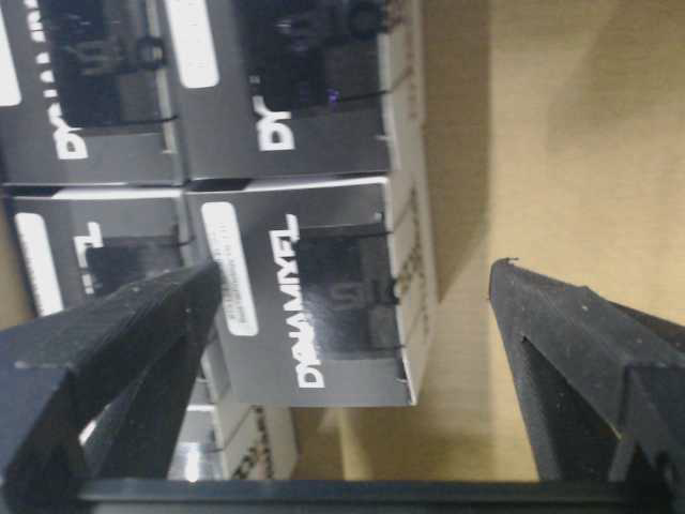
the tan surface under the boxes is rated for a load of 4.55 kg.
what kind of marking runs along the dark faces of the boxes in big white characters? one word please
lettering

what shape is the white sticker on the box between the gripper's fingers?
a long rounded rectangle

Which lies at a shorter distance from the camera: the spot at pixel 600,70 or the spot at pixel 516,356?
spot at pixel 516,356

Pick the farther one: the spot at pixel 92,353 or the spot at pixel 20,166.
spot at pixel 20,166

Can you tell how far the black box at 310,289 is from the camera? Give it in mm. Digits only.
164

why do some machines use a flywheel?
a flywheel stores rotational energy and helps keep the machine's speed steady.

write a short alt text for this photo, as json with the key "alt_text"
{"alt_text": "a robot gripper over dark boxes with white lettering, grouped together on a tan surface"}

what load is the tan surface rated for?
4.55 kg

